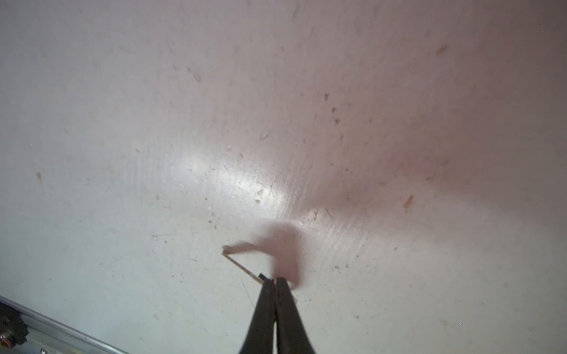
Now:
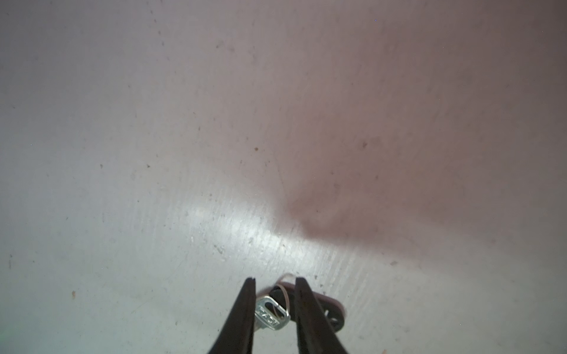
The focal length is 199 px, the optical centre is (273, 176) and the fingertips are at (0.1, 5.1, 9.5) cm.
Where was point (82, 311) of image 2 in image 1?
[55, 198]
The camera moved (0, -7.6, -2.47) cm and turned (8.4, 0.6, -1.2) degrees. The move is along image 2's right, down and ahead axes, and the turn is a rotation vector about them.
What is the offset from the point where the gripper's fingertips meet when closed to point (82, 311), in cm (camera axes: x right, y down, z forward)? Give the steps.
Match in image 1: (55, 198)
Lens distortion: small, but non-square pixels can throw off triangulation
Depth by eye ≈ 17.4 cm
Right of the camera ≈ -16.8 cm
Down from the camera ≈ 11.0 cm
From the fingertips = (right, down, depth) − fingertips = (-16.8, 11.0, 17.4) − (0.1, 5.1, 9.5) = (-16.9, 5.9, 7.9) cm
Is that point where the fingertips would close? no
